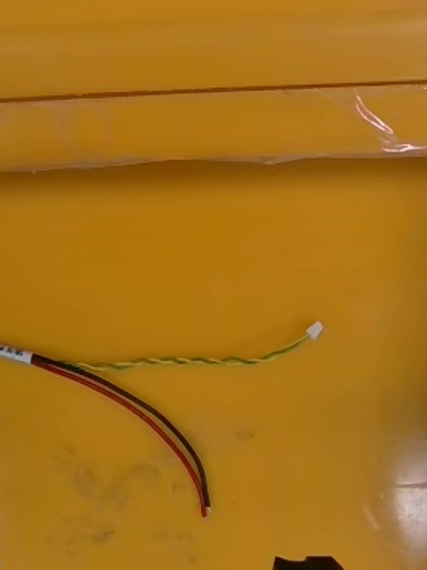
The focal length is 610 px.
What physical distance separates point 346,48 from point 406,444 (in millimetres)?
165

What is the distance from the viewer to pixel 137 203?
0.688ft

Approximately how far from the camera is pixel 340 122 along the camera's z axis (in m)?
0.14

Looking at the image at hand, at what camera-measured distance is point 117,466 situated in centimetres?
24.0

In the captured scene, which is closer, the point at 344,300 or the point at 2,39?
the point at 2,39

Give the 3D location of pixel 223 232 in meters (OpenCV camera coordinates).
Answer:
(0.003, -0.018, 0.216)

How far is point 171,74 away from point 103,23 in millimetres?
70

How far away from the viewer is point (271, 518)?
25.3 cm

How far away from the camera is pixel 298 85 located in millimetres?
139

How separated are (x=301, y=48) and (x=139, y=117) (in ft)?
0.13

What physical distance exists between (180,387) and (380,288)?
82mm

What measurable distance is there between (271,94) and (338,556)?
0.668ft

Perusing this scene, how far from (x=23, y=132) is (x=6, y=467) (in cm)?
15.3

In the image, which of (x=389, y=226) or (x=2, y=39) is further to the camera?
(x=389, y=226)

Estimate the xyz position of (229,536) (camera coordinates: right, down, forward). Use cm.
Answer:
(0.6, 10.5, 25.5)

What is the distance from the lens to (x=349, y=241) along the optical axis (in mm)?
221

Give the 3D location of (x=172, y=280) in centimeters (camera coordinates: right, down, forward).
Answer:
(-1.5, -0.2, 21.9)

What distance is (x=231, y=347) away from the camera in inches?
9.02

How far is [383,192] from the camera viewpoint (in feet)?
0.71

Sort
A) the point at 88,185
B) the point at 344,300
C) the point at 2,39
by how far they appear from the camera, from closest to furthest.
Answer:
the point at 2,39 < the point at 88,185 < the point at 344,300

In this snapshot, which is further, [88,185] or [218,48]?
[88,185]

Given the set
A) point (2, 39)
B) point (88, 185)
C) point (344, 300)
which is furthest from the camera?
point (344, 300)

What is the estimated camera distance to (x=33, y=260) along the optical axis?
213 mm
